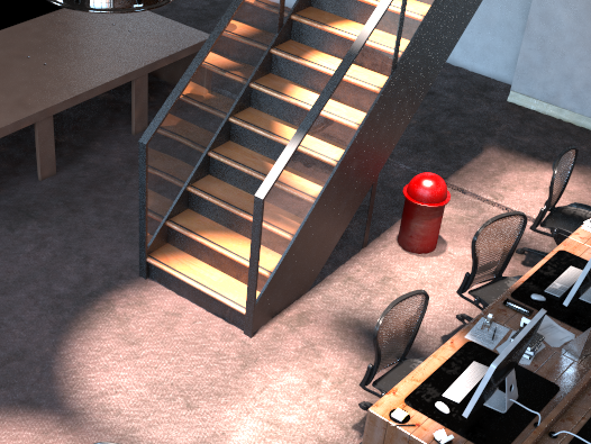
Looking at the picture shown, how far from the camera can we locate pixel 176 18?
513 inches

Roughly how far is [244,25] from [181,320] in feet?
7.95

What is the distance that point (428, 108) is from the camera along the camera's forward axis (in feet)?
37.5

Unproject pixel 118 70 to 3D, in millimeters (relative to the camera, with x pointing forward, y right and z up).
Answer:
(9907, -1755, 1499)

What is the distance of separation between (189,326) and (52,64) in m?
3.53

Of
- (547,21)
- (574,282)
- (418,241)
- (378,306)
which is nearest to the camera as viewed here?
(574,282)

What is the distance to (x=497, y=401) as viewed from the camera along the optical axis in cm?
631

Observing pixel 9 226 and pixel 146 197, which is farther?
pixel 9 226

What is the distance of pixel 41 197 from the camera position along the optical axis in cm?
920

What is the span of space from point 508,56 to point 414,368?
6097 mm

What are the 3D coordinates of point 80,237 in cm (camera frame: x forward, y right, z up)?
(871, -190, -14)

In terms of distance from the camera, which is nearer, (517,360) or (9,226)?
(517,360)

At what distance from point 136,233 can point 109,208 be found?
48cm

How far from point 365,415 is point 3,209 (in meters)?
3.95

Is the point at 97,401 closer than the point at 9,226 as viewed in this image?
Yes

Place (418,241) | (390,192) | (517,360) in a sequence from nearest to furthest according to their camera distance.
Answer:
(517,360) → (418,241) → (390,192)

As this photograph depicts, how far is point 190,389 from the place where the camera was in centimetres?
722

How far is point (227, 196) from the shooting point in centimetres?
825

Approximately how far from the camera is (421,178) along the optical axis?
28.6 ft

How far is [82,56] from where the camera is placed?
10100 millimetres

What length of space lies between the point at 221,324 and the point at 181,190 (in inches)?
47.4

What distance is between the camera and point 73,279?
26.9 feet

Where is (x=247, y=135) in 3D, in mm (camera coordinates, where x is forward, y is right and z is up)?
(8428, -404, 722)
